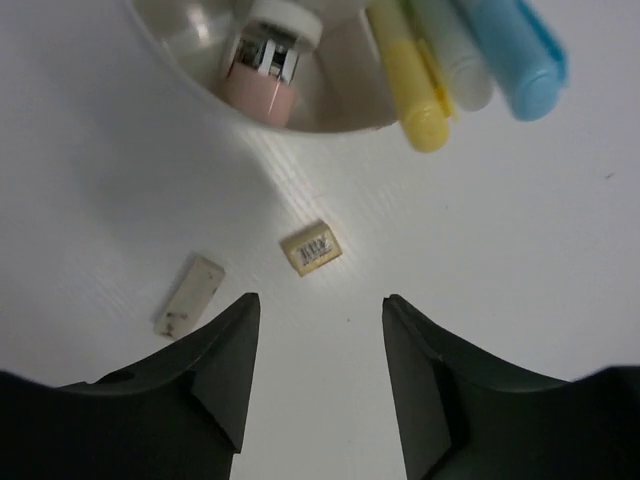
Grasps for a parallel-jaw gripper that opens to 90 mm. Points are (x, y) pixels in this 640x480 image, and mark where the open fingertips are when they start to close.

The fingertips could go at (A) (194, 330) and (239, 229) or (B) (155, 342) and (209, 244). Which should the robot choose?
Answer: B

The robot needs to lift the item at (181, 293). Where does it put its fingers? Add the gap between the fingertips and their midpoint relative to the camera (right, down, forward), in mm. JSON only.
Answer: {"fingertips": [[158, 283], [219, 312]], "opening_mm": 42, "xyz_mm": [-87, 34, 248]}

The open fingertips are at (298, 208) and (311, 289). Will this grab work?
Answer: Yes

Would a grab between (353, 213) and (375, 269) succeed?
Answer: No

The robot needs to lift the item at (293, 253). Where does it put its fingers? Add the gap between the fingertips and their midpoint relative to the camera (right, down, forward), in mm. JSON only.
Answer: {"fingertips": [[294, 219], [325, 275]], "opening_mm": 45, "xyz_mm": [-11, 2, 261]}

